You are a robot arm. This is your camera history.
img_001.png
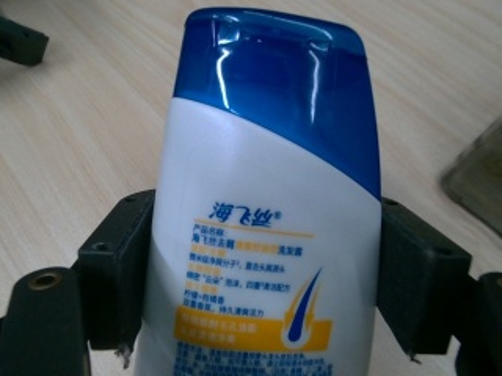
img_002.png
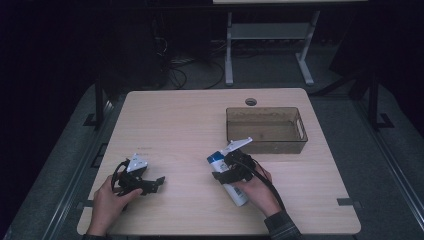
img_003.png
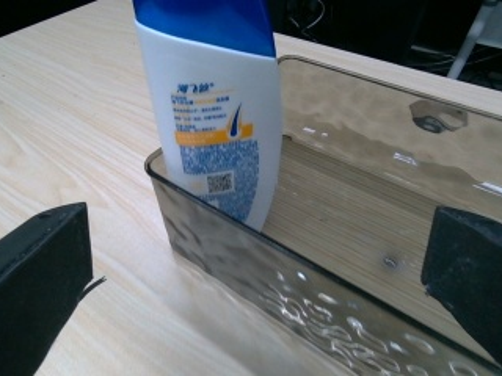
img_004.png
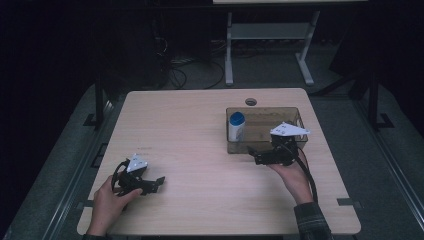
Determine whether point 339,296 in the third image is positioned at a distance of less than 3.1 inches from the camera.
nope
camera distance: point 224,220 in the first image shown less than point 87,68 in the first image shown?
yep
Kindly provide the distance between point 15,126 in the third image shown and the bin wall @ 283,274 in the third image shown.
From point 15,126 in the third image shown to the bin wall @ 283,274 in the third image shown it is 12.5 inches.
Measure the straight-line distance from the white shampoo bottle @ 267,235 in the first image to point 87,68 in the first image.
The distance separating the white shampoo bottle @ 267,235 in the first image and point 87,68 in the first image is roughly 7.5 inches.
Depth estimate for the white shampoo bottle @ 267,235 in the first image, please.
The distance from the camera to the white shampoo bottle @ 267,235 in the first image is 2.8 inches.
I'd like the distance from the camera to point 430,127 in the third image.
The distance between the lens and point 430,127 in the third image is 9.3 inches.
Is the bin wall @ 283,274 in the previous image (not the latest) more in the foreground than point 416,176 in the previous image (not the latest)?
yep
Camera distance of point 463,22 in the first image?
Along the camera's viewing axis, point 463,22 in the first image is 8.3 inches out.
